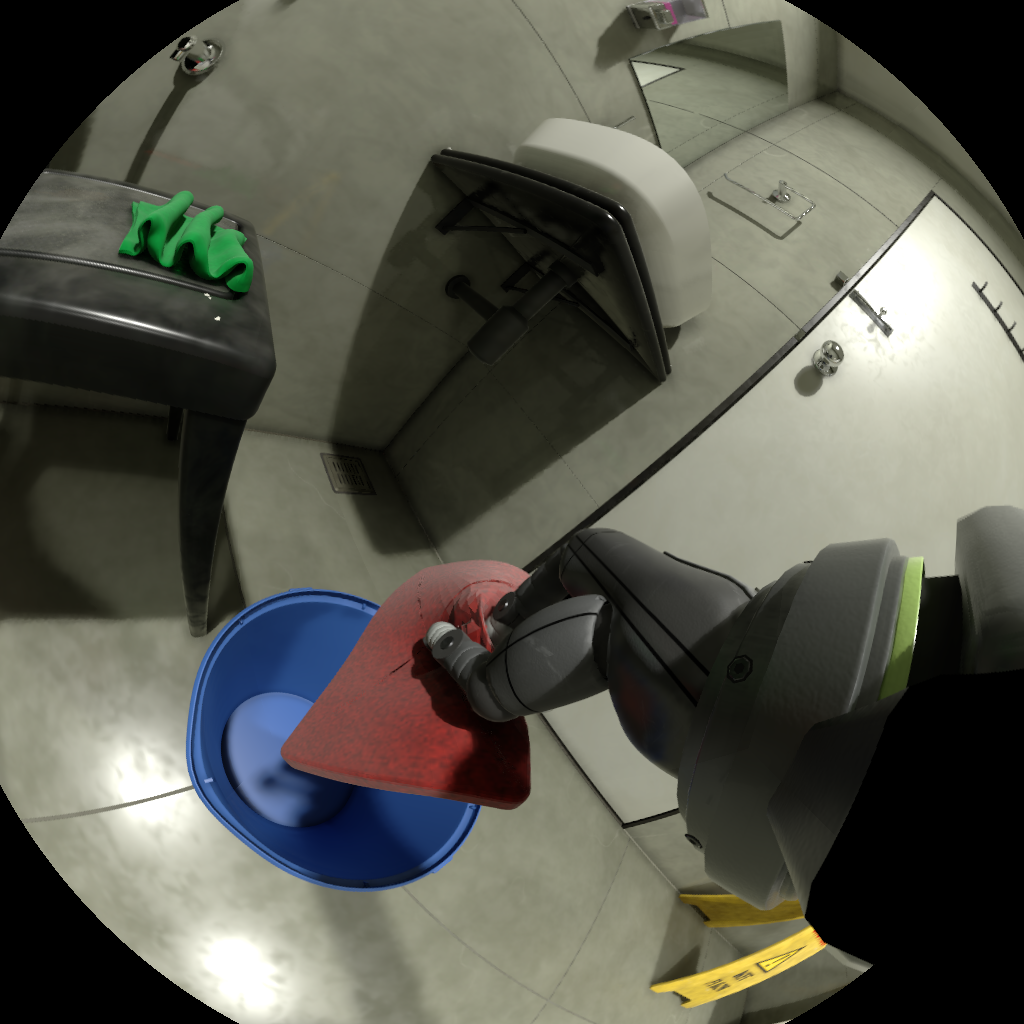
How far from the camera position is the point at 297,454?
28.59 inches

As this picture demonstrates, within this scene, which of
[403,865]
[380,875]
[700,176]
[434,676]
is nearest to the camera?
[434,676]

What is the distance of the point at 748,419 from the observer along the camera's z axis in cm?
55.3

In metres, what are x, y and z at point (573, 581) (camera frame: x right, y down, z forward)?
(0.018, 0.020, 0.098)

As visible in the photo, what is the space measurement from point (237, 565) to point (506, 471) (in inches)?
23.58

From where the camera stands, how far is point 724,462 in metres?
0.580

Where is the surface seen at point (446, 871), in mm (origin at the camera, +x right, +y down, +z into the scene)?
(-104, 568, 335)

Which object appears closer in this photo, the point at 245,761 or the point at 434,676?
the point at 434,676

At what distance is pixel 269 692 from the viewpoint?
372 millimetres

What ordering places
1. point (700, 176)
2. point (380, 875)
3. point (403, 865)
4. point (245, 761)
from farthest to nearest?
point (700, 176), point (245, 761), point (403, 865), point (380, 875)

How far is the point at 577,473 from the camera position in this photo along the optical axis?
0.726 m

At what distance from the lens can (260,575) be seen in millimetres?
484

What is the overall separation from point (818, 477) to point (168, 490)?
1.189 metres

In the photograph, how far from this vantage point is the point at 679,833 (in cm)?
55.3

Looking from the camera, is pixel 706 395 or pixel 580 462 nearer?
pixel 706 395

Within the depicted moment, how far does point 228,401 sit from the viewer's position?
0.161m

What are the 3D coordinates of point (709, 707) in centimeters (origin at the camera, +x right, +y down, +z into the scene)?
(2.8, 2.8, 3.9)

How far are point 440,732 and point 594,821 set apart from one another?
0.879 m

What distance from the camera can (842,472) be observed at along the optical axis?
1.493ft

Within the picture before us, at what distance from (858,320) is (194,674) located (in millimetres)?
1338

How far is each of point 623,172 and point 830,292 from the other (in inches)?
23.37

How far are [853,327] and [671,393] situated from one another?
483mm

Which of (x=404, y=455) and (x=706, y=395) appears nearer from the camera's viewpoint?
(x=706, y=395)
